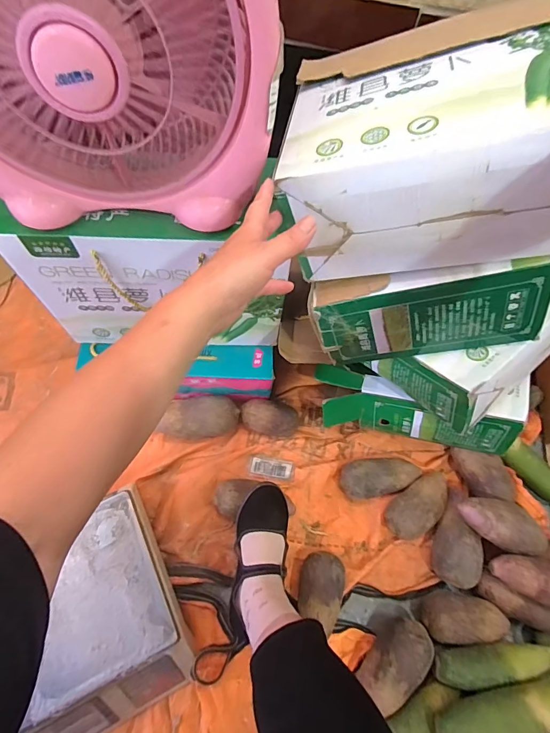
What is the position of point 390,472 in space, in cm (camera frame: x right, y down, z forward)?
(21.3, 19.6, 71.6)

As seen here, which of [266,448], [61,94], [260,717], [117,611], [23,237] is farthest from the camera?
[266,448]

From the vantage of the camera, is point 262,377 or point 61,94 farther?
point 262,377

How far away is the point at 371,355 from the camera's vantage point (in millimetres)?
555

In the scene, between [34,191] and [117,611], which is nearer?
[34,191]

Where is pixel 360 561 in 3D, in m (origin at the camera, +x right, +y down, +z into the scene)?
(0.153, 0.351, 0.696)

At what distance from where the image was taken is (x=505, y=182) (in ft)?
1.122

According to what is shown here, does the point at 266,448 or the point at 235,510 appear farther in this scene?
the point at 266,448

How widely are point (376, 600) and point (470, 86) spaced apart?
2.445 ft

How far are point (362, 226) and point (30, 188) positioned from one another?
358 millimetres

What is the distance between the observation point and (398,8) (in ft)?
1.669

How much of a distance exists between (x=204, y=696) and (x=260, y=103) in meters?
0.806

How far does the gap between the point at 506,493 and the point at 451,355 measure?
0.345 m

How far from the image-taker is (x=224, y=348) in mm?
683

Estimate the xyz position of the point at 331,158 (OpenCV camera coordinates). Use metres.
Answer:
(0.055, -0.202, 0.376)

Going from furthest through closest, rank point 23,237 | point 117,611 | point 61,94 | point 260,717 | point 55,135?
point 117,611
point 23,237
point 260,717
point 55,135
point 61,94

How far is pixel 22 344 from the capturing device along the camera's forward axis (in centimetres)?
82.1

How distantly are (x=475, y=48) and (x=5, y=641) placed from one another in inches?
23.68

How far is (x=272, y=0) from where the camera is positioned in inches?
11.41

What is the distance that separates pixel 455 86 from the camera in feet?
1.218

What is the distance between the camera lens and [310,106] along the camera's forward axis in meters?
0.454

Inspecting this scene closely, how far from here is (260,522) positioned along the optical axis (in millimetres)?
642

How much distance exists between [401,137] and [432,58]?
0.142 m
